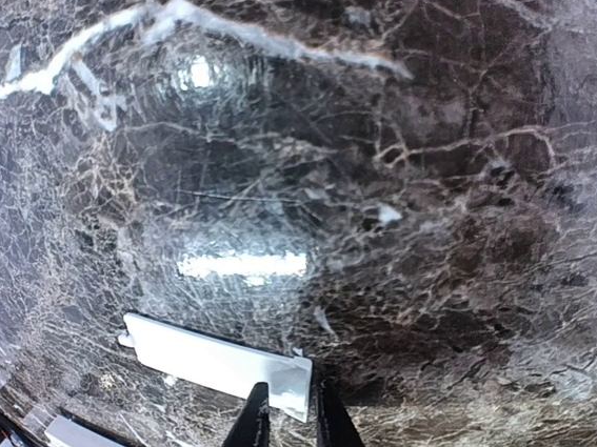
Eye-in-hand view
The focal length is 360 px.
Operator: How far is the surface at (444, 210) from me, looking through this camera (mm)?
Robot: 64mm
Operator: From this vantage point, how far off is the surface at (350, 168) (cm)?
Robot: 6.5cm
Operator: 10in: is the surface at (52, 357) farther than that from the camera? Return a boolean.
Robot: False
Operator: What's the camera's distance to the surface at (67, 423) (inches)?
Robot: 7.2in
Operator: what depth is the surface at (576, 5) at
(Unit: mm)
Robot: 40mm
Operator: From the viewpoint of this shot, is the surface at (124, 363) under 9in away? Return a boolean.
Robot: True
